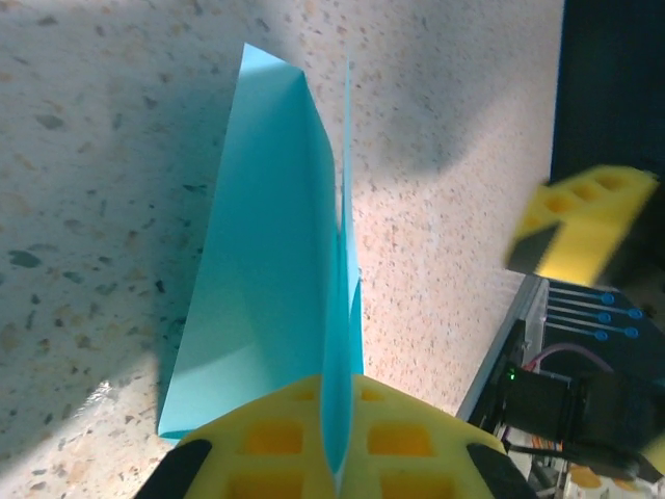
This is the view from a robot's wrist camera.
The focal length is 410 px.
Which of these two is further from the camera: the paper at x=265, y=270, the surface at x=581, y=84?
Between the paper at x=265, y=270 and the surface at x=581, y=84, the object deeper in the scene is the surface at x=581, y=84.
When you look at this picture and think about how far things are from the camera, which would you say is nearer, the surface at x=629, y=116 or the surface at x=147, y=61?
In this photo, of the surface at x=629, y=116 and the surface at x=147, y=61, the one closer to the camera is the surface at x=147, y=61.
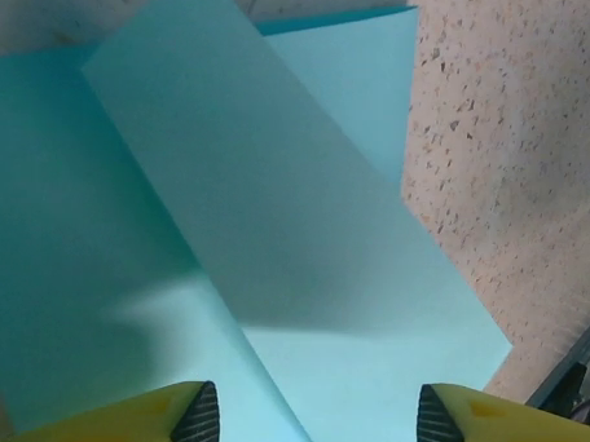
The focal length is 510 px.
Which of these two is further from the camera: the surface at x=89, y=295, the surface at x=550, y=178?
Between the surface at x=89, y=295 and the surface at x=550, y=178, the object deeper in the scene is the surface at x=550, y=178.
When you look at this picture and think about how far things are from the camera, which would you say is nearer, the surface at x=194, y=348 or the surface at x=501, y=371?
In this photo, of the surface at x=194, y=348 and the surface at x=501, y=371, the one closer to the camera is the surface at x=194, y=348.
